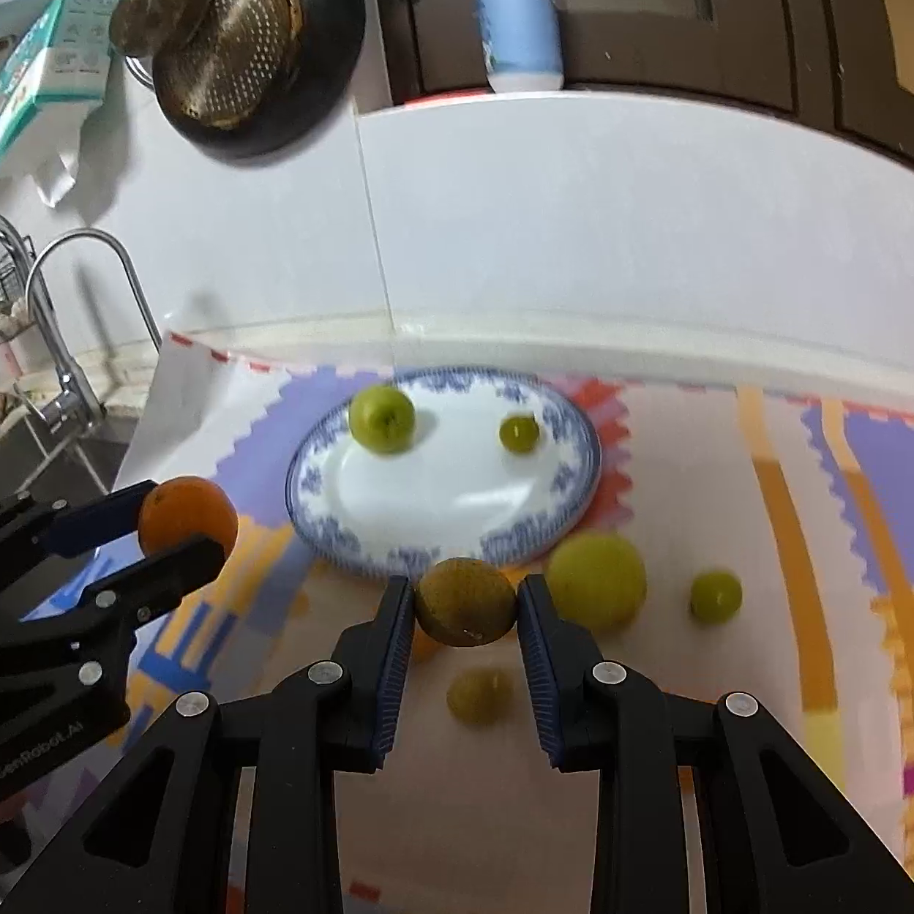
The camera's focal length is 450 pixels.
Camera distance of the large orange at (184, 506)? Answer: 0.136 m
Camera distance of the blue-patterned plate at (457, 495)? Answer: 0.291 m
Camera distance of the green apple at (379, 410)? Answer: 0.308 m
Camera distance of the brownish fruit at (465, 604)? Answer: 0.115 m
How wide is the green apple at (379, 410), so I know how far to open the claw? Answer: 0.047 m
